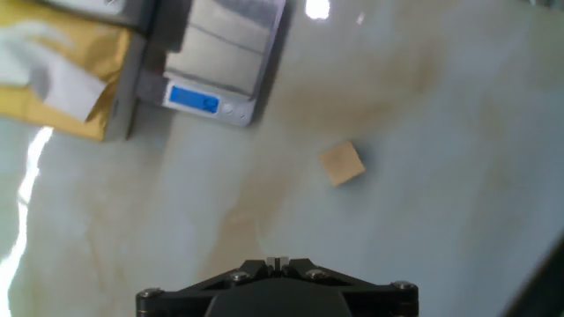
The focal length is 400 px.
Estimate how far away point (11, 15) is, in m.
0.30
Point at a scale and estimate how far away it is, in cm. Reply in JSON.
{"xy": [214, 71], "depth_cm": 35.0}
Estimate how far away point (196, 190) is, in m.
0.36
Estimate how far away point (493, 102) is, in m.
0.36
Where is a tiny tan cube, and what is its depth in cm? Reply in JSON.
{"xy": [341, 162], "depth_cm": 34.9}
